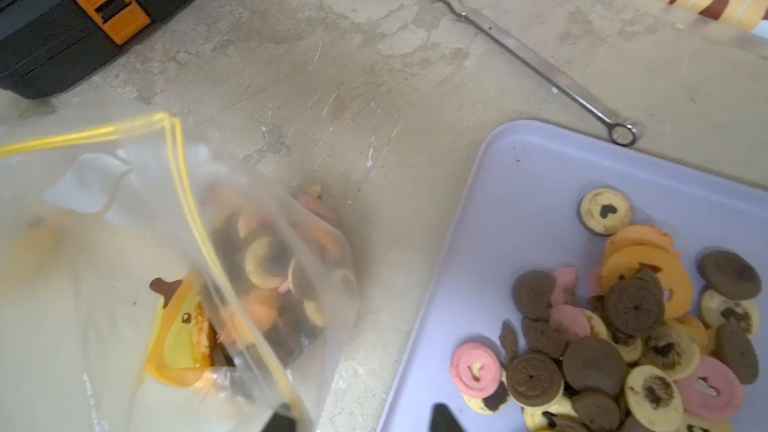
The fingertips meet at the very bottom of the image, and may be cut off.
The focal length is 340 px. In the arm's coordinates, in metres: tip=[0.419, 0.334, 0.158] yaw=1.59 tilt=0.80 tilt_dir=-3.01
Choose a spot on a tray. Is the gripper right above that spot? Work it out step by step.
Tray: pixel (517, 228)
Where the gripper would land: (385, 385)
Offset right in the image ≈ 0.095 m
Offset up in the image ≈ 0.097 m
Image right, in the arm's axes = (cos(yaw), sin(yaw)) = (cos(1.59), sin(1.59)) = (-0.019, 1.000)
Image up, in the arm's axes = (-sin(yaw), cos(yaw)) = (-1.000, -0.019)
Move = offset right × image right + offset up × image up = 0.095 × (-0.019, 1.000) + 0.097 × (-1.000, -0.019) = (-0.099, 0.093) m
Goal = tip + move = (0.419, 0.334) + (-0.099, 0.093) = (0.320, 0.427) m
Length of the move = √((-0.099)² + 0.093²) = 0.136 m
Lined up (within 0.02 m)? 0.136 ≥ 0.02, so no
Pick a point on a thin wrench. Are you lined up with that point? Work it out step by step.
Thin wrench: pixel (623, 129)
Where the gripper would land: (385, 385)
Offset right in the image ≈ 0.172 m
Offset up in the image ≈ 0.161 m
Image right, in the arm's axes = (cos(yaw), sin(yaw)) = (cos(1.59), sin(1.59)) = (-0.019, 1.000)
Image up, in the arm's axes = (-sin(yaw), cos(yaw)) = (-1.000, -0.019)
Move = offset right × image right + offset up × image up = 0.172 × (-0.019, 1.000) + 0.161 × (-1.000, -0.019) = (-0.164, 0.169) m
Goal = tip + move = (0.419, 0.334) + (-0.164, 0.169) = (0.255, 0.503) m
Length of the move = √((-0.164)² + 0.169²) = 0.235 m
Lined up (within 0.02 m)? 0.235 ≥ 0.02, so no
